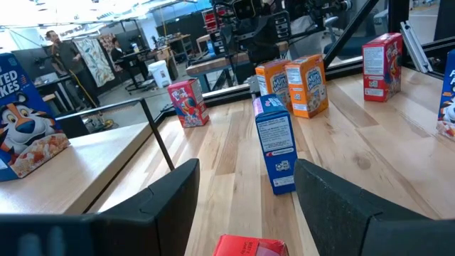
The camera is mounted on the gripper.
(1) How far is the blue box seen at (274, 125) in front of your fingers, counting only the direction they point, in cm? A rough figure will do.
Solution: Only counting the approach direction, the blue box seen at (274, 125) is forward of the fingertip plane by 17 centimeters.
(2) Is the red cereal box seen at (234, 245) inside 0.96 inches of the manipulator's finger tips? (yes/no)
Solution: No
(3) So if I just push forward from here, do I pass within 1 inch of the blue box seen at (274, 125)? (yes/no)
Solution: No
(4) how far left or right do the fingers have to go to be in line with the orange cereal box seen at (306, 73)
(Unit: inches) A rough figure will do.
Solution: The TCP must translate sideways to align with the orange cereal box seen at (306, 73), by 6 inches right.
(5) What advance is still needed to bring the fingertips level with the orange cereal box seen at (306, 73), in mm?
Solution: Depth-wise, along the approach, the orange cereal box seen at (306, 73) lies in front of the fingers by 387 millimeters.
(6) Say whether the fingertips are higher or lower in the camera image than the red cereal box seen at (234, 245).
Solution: The fingertips are higher in the camera image.
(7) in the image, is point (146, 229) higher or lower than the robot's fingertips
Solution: In the image, point (146, 229) appears lower than the robot's fingertips.
